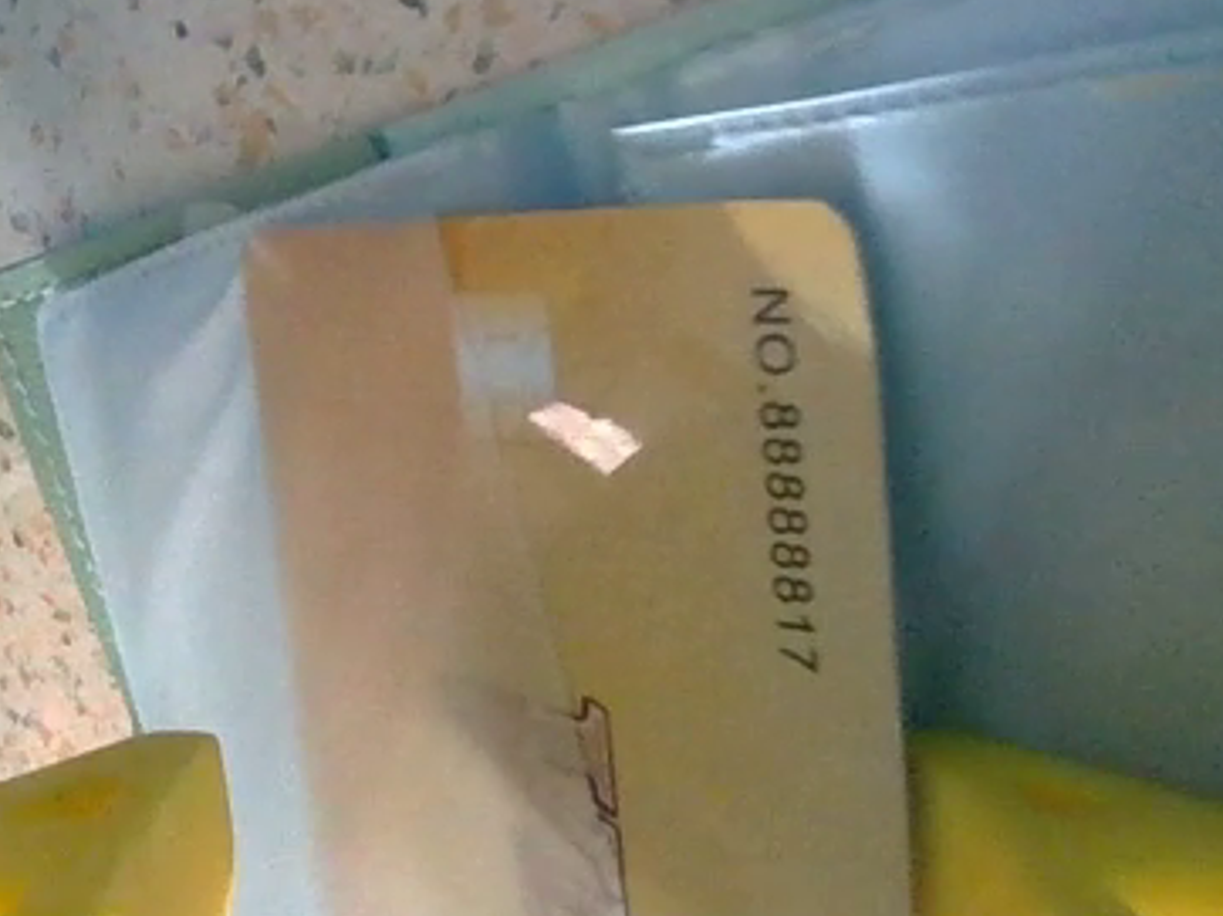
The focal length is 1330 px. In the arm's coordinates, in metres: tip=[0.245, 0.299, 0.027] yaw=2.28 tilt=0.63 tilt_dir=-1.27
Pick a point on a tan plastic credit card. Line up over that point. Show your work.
Tan plastic credit card: pixel (579, 441)
Where the gripper would land: (592, 762)
Offset right in the image ~ -0.001 m
Offset up in the image ~ 0.025 m
Image right, in the arm's axes = (cos(yaw), sin(yaw)) = (cos(2.28), sin(2.28)) = (-0.651, 0.759)
Image up, in the arm's axes = (-sin(yaw), cos(yaw)) = (-0.759, -0.651)
Move = offset right * image right + offset up * image up = -0.001 * (-0.651, 0.759) + 0.025 * (-0.759, -0.651) = (-0.018, -0.017) m
Goal = tip + move = (0.245, 0.299) + (-0.018, -0.017) = (0.227, 0.282) m
Distance to move = sqrt((-0.018)**2 + (-0.017)**2) = 0.025 m
Lined up before moving (within 0.02 m)? 0.025 >= 0.02, so no
